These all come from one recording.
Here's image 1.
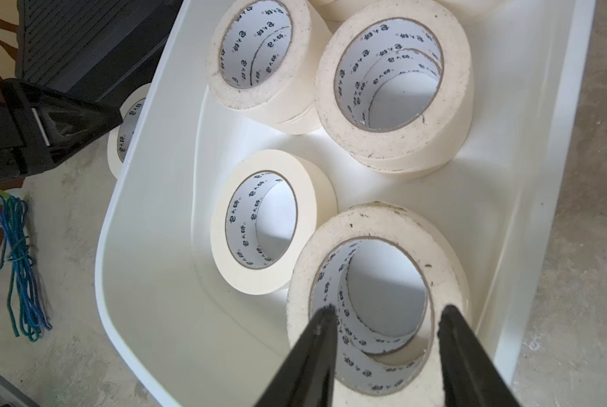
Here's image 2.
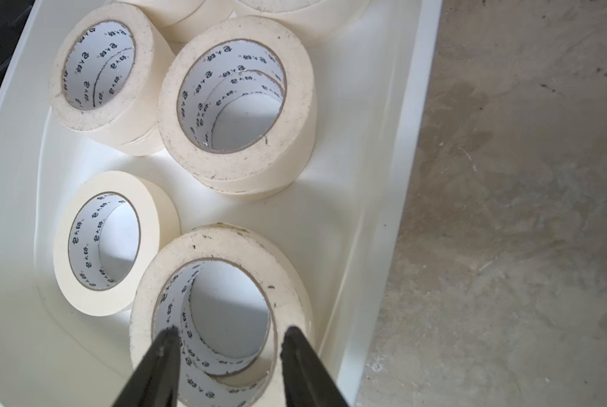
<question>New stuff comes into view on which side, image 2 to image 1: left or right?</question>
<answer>Left.</answer>
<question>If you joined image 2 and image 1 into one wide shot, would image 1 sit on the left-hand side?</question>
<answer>Yes.</answer>
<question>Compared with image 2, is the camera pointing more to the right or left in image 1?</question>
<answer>Left.</answer>
